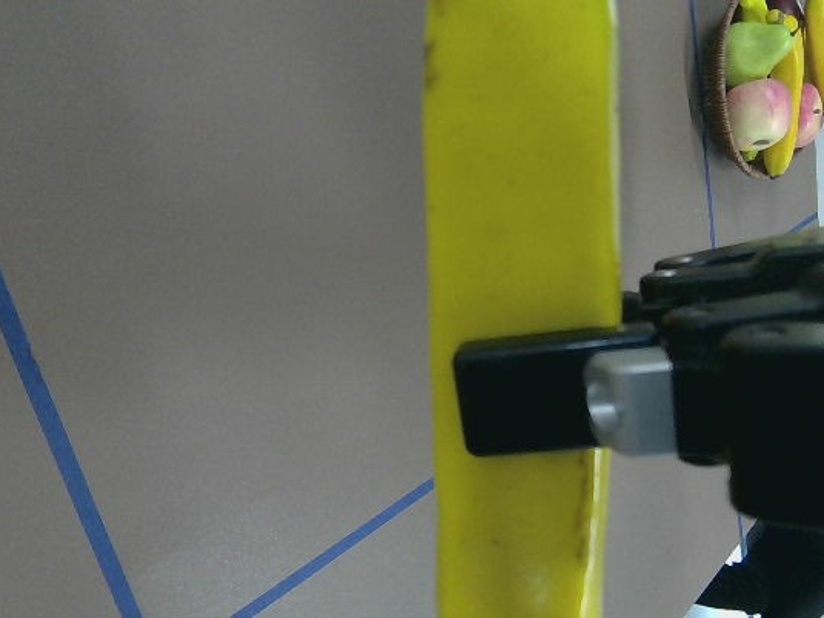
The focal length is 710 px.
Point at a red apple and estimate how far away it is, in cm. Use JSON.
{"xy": [758, 106], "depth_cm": 82.7}
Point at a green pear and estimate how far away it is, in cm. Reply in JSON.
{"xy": [755, 45], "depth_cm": 81.8}
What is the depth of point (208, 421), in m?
0.443
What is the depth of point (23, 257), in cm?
36.3
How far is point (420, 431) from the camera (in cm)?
57.6
